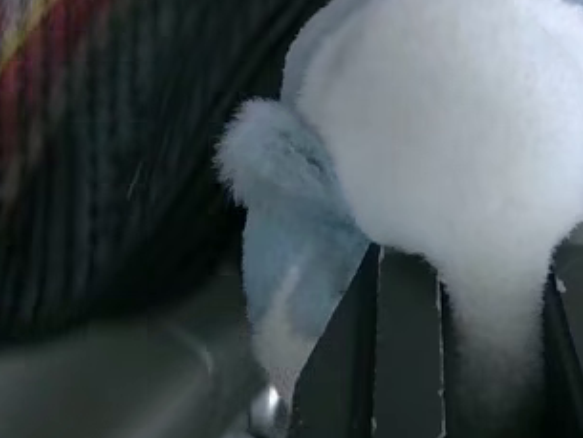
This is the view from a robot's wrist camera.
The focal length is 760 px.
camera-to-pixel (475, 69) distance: 2.9 in
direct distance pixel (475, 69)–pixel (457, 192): 0.5 in
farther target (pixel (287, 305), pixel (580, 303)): pixel (287, 305)
